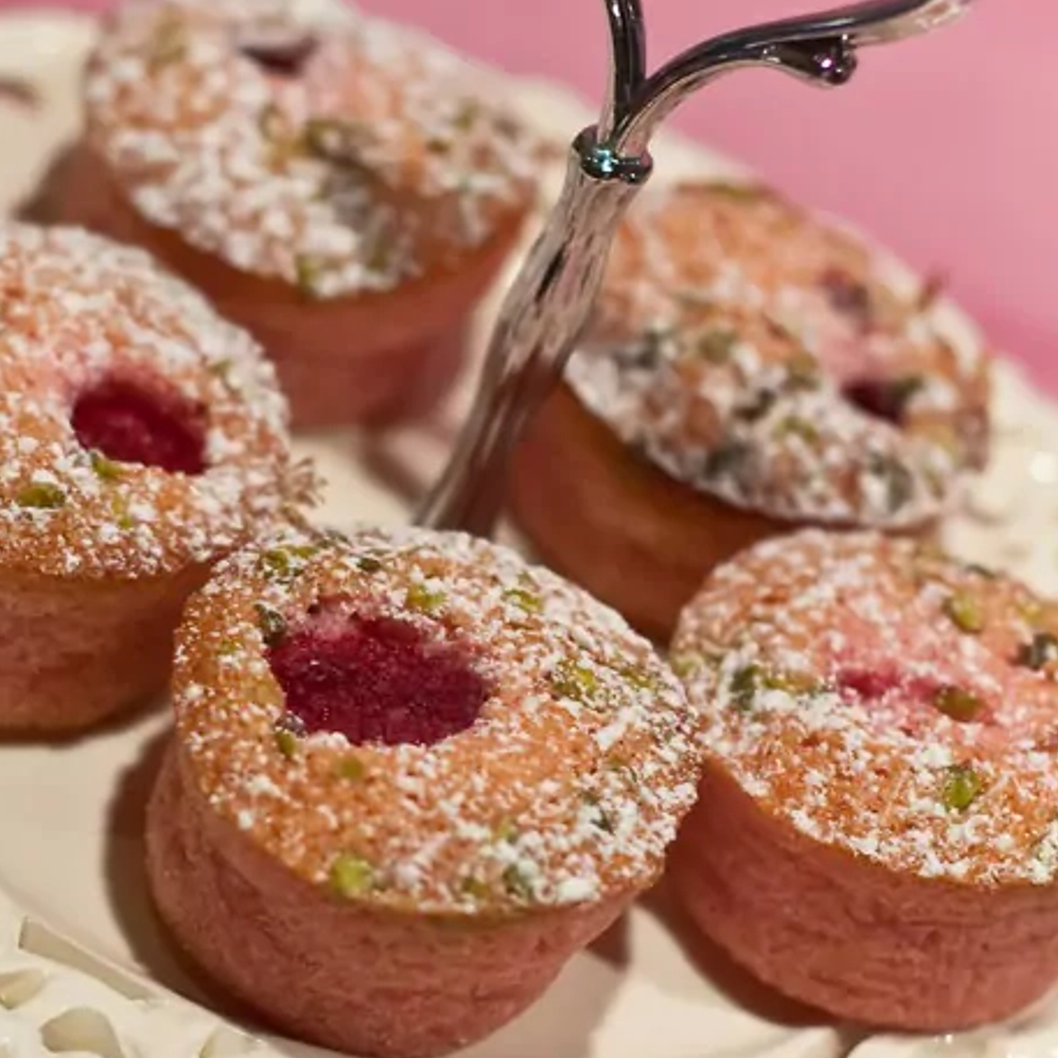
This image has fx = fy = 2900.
The pink financier cake at (408, 783) has a depth from the camera of 331 millimetres.
The image puts the spot at (19, 635) at a depth of 355 millimetres.
The distance from the camera to the spot at (744, 758) is 357 millimetres.
